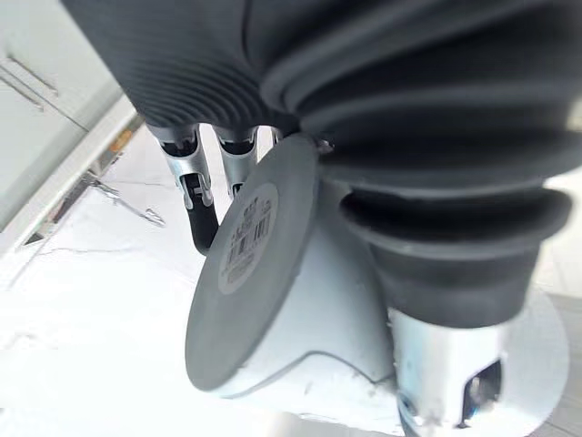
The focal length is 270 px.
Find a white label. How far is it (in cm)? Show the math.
Pixel: (255, 220)
Opposite edges: (226, 293), (270, 183)
Size in the image = √((270 − 226)² + (293 − 183)²) = 118 px
Physical size ≈ 4.2 cm
Distance from the camera = focal length × physical size / size in the image = 270 × 4.2 / 118 = 9.6 cm
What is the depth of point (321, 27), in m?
0.045
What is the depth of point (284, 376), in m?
0.069
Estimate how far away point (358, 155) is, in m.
0.055
